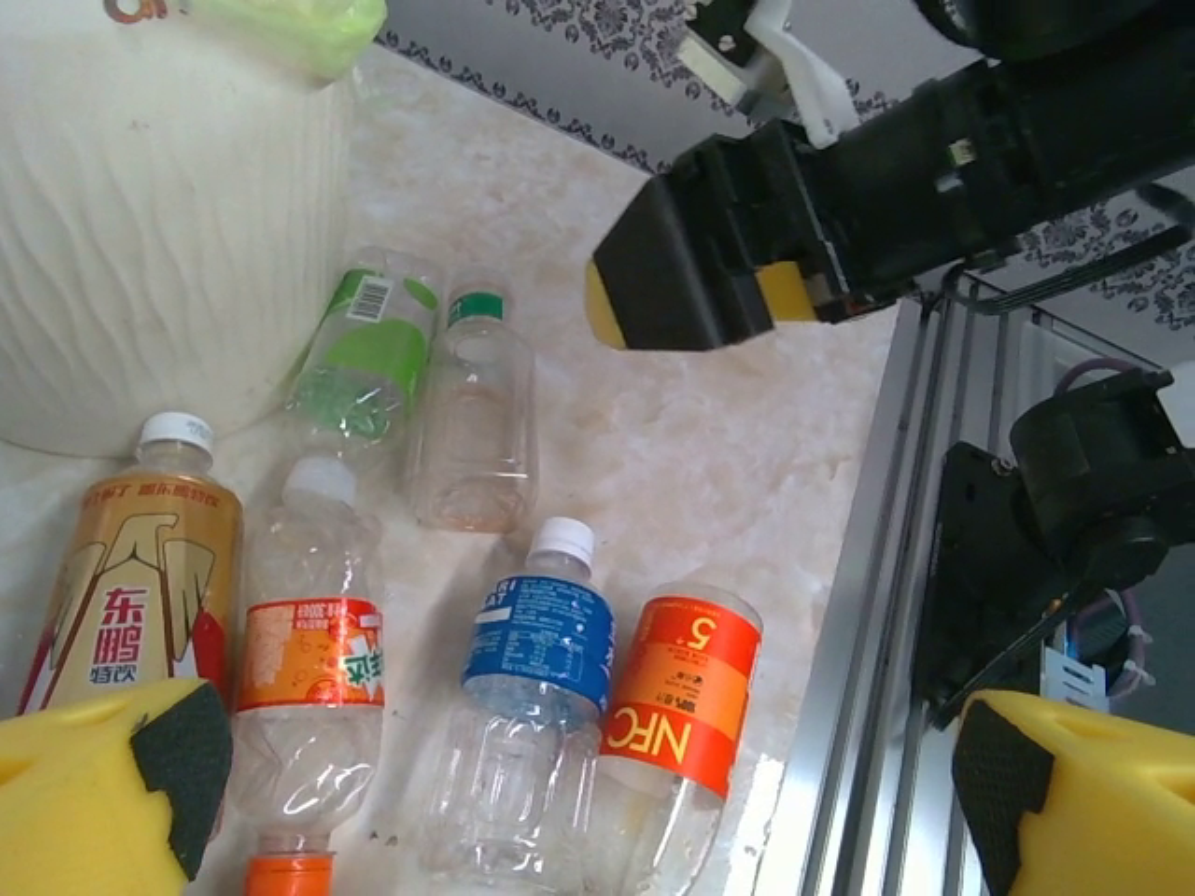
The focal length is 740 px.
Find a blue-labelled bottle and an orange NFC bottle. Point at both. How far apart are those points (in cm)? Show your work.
Blue-labelled bottle: at (508, 812), depth: about 27.8 cm
Orange NFC bottle: at (678, 708), depth: about 30.2 cm
Offset across the image: about 7.5 cm
Depth offset = 30.2 - 27.8 = 2.4 cm
Straight-line distance = sqrt(offset across the image^2 + depth offset^2) = sqrt(7.5^2 + 2.4^2) = 7.9 cm
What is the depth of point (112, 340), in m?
0.302
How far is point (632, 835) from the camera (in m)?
0.324
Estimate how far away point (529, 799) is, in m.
0.279
